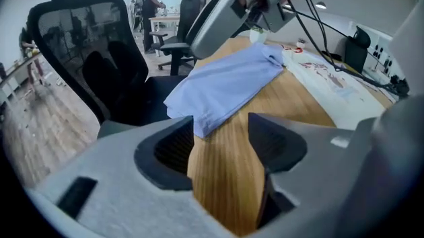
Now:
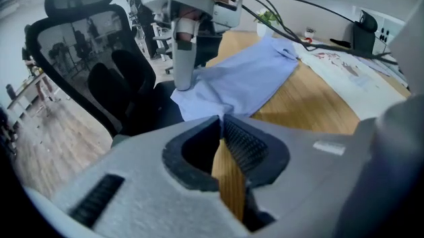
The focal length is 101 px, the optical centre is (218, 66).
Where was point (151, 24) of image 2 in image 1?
[149, 19]
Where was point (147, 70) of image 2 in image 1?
[140, 63]
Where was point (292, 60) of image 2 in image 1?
[277, 67]
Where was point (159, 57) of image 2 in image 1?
[154, 52]
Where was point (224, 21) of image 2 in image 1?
moved
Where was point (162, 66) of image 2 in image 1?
[155, 62]
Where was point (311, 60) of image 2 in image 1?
[296, 68]
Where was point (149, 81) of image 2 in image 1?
[141, 74]
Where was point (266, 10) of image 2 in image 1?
hidden
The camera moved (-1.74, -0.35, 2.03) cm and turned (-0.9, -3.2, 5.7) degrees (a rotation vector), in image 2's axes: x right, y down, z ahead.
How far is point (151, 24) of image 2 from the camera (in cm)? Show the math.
Match in image 1: (149, 19)
Lens distortion: too large to triangulate
Depth ~ 155.1 cm
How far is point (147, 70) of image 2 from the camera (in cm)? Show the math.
Match in image 1: (140, 63)
Lens distortion: too large to triangulate
Depth ~ 54.8 cm
